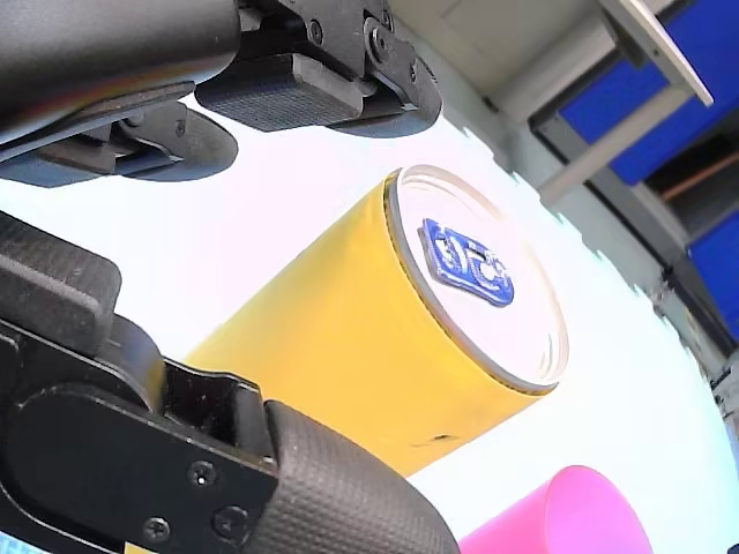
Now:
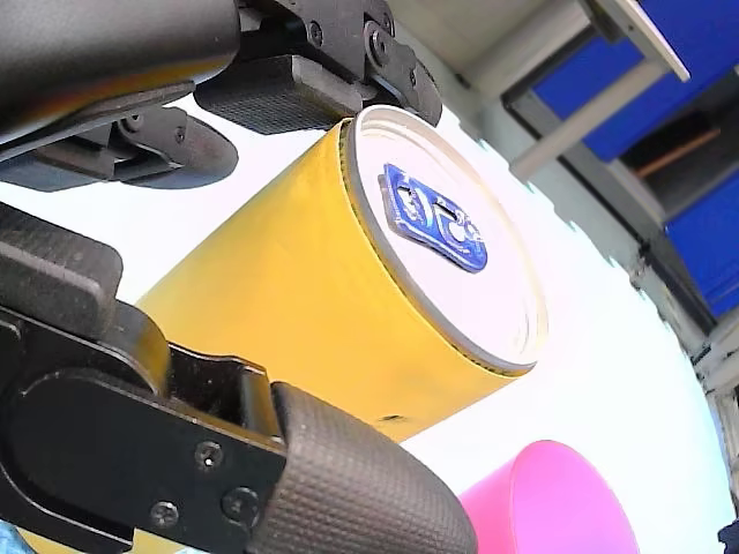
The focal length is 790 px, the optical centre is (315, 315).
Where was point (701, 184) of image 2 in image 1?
[724, 207]
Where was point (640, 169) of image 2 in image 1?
[664, 192]
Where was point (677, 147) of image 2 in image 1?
[700, 170]
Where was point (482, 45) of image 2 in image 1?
[509, 69]
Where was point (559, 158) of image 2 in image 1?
[585, 183]
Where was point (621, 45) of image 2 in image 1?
[646, 69]
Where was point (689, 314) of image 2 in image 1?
[710, 336]
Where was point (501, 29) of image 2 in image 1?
[529, 53]
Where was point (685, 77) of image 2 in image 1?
[709, 102]
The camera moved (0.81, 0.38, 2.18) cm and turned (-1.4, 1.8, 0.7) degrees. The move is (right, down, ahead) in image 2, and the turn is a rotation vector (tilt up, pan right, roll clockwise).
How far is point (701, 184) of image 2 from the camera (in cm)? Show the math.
Match in image 1: (724, 207)
Lens distortion: too large to triangulate
Estimated depth ≈ 286.6 cm
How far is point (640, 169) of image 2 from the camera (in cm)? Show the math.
Match in image 1: (664, 192)
Lens distortion: too large to triangulate
Estimated depth ≈ 307.9 cm
